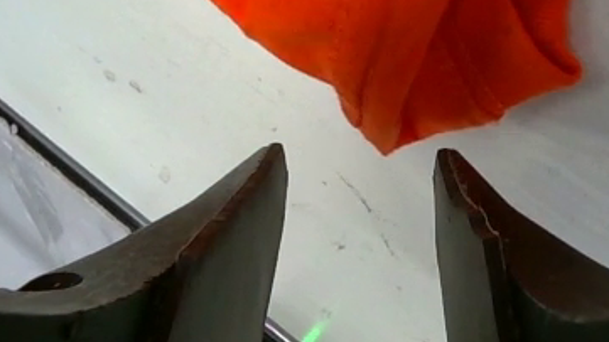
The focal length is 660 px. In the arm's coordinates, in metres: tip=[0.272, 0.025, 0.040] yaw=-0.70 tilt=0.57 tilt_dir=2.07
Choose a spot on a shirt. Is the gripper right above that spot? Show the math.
Shirt: pixel (404, 80)
Where the gripper would land: (378, 140)
Offset right in the picture ~ 0.007 m
Offset up in the picture ~ 0.021 m
Picture right, in the arm's axes = (cos(yaw), sin(yaw)) = (cos(-0.70), sin(-0.70)) = (0.765, -0.644)
Picture up, in the arm's axes = (-sin(yaw), cos(yaw)) = (0.644, 0.765)
Move = offset right * picture right + offset up * picture up = 0.007 * (0.765, -0.644) + 0.021 * (0.644, 0.765) = (0.019, 0.012) m
Goal = tip + move = (0.272, 0.025) + (0.019, 0.012) = (0.291, 0.037) m
Distance to move = sqrt(0.019**2 + 0.012**2) = 0.022 m
Lined up (within 0.02 m)? 0.022 >= 0.02, so no
